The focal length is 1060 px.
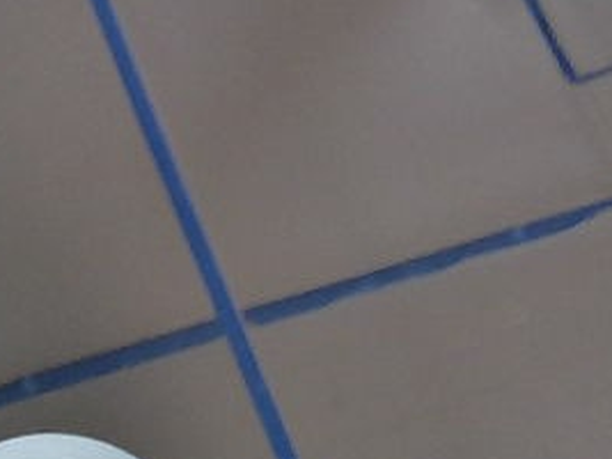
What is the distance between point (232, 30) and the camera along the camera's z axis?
566 millimetres

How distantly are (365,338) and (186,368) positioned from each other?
90mm

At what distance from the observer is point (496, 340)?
535mm

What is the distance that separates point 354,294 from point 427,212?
0.217 feet

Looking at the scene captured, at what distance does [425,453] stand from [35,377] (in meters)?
0.18

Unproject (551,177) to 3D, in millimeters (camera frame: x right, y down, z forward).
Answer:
(129, -26, 595)

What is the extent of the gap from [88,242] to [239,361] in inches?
3.48

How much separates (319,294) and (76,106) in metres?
0.15

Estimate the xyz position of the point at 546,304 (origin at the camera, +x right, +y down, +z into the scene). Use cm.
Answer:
(12.0, 3.8, 55.5)

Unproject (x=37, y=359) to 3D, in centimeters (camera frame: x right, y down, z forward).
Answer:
(-11.6, 5.5, 44.8)

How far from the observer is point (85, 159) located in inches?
19.76

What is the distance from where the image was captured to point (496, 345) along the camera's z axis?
0.53 meters

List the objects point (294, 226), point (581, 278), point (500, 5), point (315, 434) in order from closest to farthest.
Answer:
point (315, 434) < point (294, 226) < point (581, 278) < point (500, 5)

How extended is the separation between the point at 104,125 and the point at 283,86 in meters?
0.10

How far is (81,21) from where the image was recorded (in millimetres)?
536

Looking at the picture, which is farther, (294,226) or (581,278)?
(581,278)

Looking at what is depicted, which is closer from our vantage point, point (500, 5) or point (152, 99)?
point (152, 99)

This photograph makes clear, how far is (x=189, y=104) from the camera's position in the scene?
0.54 m

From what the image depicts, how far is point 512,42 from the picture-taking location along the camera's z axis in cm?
62.9

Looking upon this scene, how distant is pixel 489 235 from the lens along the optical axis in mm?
563

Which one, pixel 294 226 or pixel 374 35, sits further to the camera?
pixel 374 35

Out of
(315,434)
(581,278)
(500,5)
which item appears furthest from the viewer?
(500,5)

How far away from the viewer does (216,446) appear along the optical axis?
0.46m
